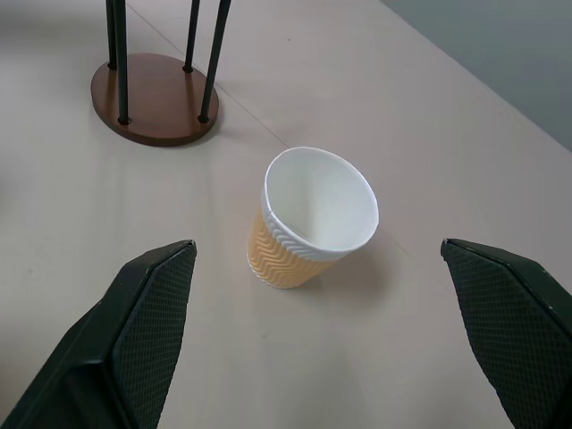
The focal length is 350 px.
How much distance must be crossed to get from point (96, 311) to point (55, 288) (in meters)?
0.18

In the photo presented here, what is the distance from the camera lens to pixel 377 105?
437 millimetres

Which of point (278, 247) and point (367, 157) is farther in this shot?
point (367, 157)

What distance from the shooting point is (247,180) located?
304mm

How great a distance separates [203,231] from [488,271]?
0.696 feet

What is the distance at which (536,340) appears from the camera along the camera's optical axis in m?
0.07

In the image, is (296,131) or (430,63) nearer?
(296,131)

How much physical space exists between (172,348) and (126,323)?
24 millimetres

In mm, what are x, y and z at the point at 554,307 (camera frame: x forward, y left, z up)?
(64, -50, -17)

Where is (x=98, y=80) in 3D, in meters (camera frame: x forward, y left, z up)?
(0.294, 0.155, 0.113)

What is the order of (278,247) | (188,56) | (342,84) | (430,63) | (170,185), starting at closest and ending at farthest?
(278,247) → (170,185) → (188,56) → (342,84) → (430,63)

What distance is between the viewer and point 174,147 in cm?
29.4

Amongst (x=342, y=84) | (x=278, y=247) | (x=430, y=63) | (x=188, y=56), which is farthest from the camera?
(x=430, y=63)

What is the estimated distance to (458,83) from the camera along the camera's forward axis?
55.9 centimetres

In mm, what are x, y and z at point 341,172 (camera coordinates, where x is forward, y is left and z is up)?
(239, -40, 29)

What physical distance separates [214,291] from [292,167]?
0.10 m

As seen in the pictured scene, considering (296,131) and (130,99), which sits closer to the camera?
(130,99)

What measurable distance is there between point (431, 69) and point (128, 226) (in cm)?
51.4

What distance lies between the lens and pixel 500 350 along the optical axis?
0.248 ft

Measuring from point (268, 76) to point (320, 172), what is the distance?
0.648 ft

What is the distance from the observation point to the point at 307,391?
23.0cm

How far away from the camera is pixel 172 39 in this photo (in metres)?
0.36

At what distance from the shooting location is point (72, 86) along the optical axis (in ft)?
0.94
